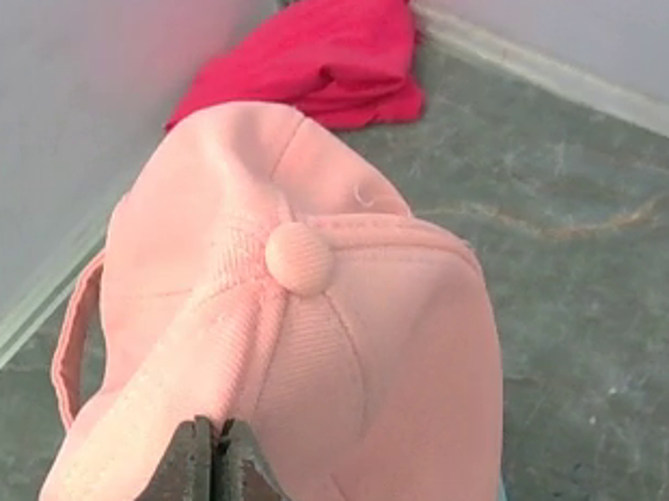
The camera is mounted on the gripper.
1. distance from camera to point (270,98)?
70.5cm
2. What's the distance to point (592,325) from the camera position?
57.7cm
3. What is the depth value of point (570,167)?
65.2cm
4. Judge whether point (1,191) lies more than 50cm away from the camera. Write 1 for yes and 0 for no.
1
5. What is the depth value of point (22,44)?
64.4cm
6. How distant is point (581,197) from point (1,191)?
45.2cm
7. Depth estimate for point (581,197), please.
63.5cm
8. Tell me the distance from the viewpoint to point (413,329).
16.9cm
